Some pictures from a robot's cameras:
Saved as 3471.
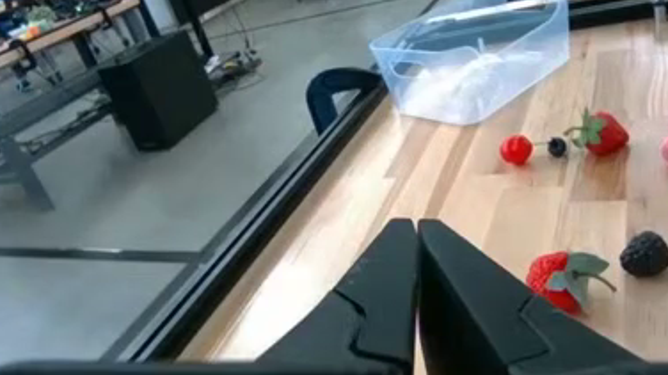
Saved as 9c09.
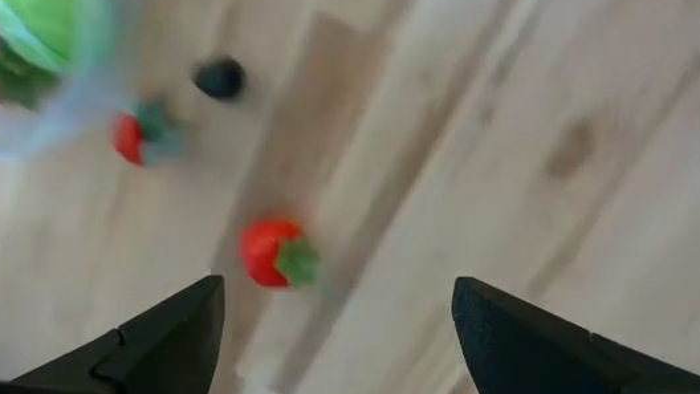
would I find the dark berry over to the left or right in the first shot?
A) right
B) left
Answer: A
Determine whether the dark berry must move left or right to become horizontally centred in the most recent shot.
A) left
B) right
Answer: B
